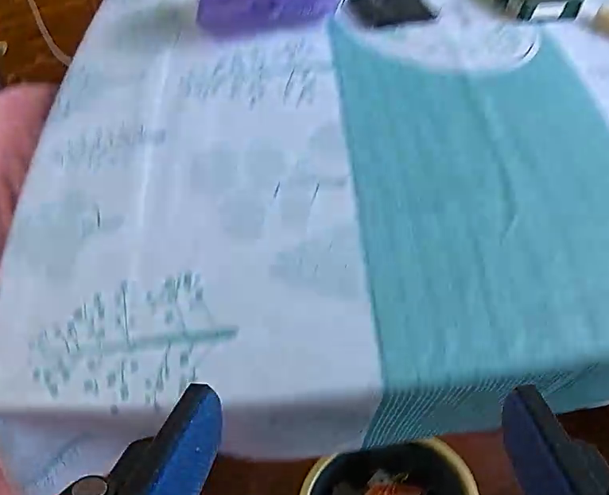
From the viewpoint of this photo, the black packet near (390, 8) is 43 centimetres away.
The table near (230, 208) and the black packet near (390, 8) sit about 27 centimetres from each other.
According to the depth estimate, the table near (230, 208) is 30 centimetres from the camera.
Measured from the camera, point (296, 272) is 28 centimetres away.
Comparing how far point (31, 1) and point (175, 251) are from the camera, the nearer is point (175, 251).
